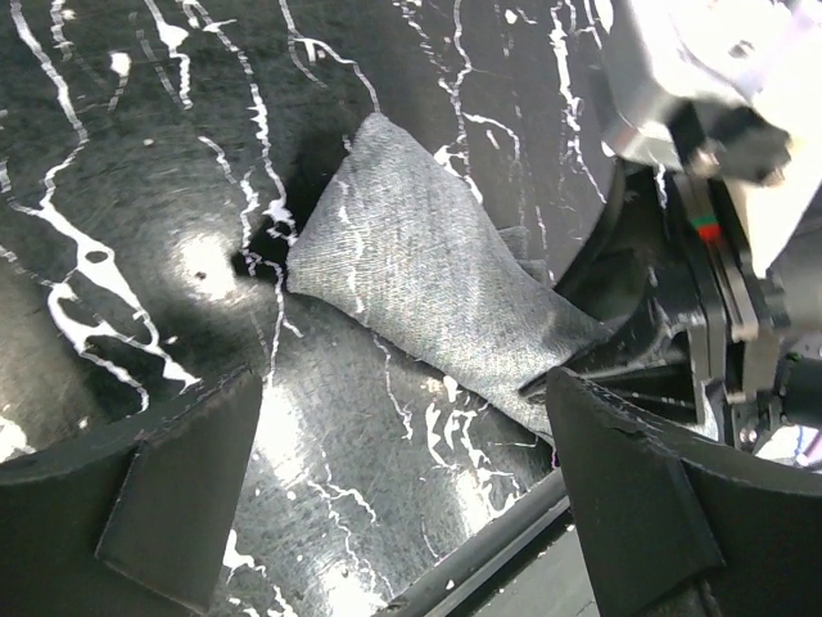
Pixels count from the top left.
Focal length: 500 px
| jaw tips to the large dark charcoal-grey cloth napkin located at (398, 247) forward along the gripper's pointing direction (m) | 0.06 |
